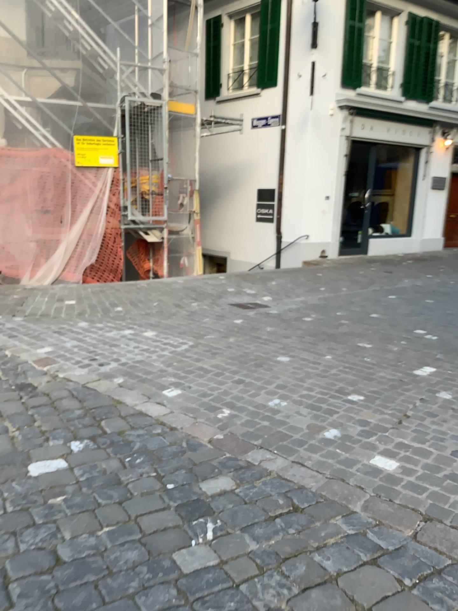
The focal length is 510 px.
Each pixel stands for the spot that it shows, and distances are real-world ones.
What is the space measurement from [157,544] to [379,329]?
11.8 feet

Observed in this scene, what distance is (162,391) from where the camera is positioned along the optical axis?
330 cm

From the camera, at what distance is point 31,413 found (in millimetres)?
2898

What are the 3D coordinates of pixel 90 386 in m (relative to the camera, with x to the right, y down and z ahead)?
(-0.90, 0.57, 3.34)

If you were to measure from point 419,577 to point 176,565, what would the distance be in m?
0.81

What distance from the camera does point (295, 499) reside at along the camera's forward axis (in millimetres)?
2139

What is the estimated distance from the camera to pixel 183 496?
2148mm

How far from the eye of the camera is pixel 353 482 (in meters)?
2.26

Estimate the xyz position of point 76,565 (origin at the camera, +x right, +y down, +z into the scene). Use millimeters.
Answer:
(-503, 884, 1696)

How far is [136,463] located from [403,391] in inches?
71.5

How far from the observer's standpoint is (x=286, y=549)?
181 cm

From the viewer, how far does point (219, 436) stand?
2695mm

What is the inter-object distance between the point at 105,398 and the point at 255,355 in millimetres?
1343

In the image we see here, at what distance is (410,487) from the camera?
7.27 feet

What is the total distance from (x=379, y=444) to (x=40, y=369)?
2.34 m

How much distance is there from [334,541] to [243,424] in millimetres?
1035

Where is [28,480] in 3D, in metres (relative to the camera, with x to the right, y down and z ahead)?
(-0.87, 0.78, 2.22)

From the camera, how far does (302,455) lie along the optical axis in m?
2.50
